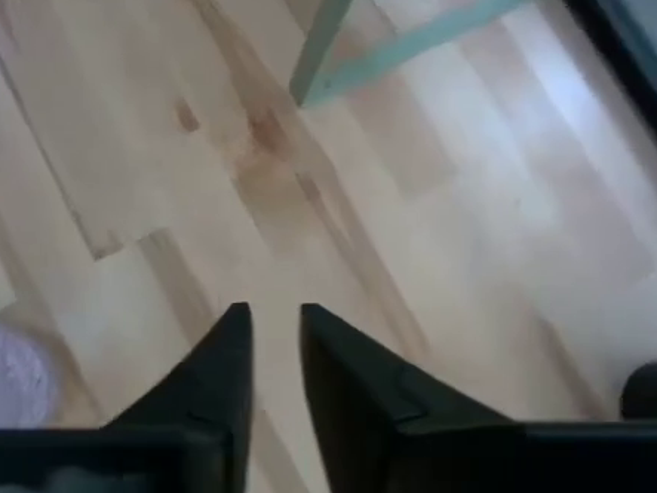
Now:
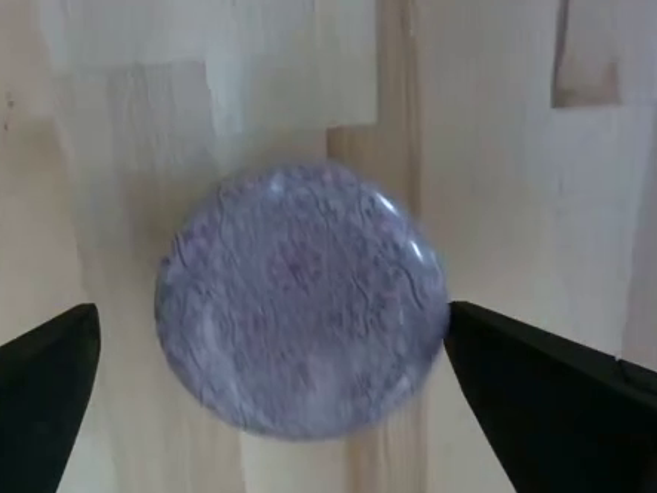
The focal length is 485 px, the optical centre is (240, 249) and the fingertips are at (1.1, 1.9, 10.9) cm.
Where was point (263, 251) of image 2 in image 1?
out of view
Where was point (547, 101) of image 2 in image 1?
[92, 259]
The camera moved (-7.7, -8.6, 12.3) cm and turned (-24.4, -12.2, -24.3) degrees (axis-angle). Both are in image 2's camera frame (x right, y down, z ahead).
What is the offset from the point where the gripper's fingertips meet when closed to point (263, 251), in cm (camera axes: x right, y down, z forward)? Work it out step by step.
In image 1: out of view, so can't triangulate
Depth ≈ 9.5 cm
Right of the camera = (x − centre x) × depth / focal length = (263 − 240) × 9.5 / 485 = 0.5 cm
Down from the camera = (y − centre y) × depth / focal length = (251 − 249) × 9.5 / 485 = 0.0 cm
Offset = (right, down, depth) − fingertips = (0.5, 0.0, 9.5) − (1.1, 1.9, 10.9) = (-0.6, -1.9, -1.4) cm
Between the fingers? no
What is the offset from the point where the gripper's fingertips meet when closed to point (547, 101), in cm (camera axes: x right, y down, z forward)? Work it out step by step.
In image 1: (92, 259)
Lens distortion: small
Without the rotation = (92, 259) rotated by (24.4, 12.2, 24.3) degrees = (244, 4)
Parallax in x = 244 − 547 = -303 px
Pixels from centre = 244 − 240 = 4 px
Depth = (focal length × move right − pixels from centre × move ahead) / parallax = (485 × (-7.7) − 4 × 12.3) / (-303) = (-3734.5 − 49.2) / (-303) = -3783.7 / (-303) = 12.5 cm
Right of the camera = (x − centre x) × depth / focal length = (547 − 240) × 12.5 / 485 = 7.9 cm
Down from the camera = (y − centre y) × depth / focal length = (101 − 249) × 12.5 / 485 = -3.8 cm
Offset = (right, down, depth) − fingertips = (7.9, -3.8, 12.5) − (1.1, 1.9, 10.9) = (6.8, -5.7, 1.6) cm
Between the fingers? no
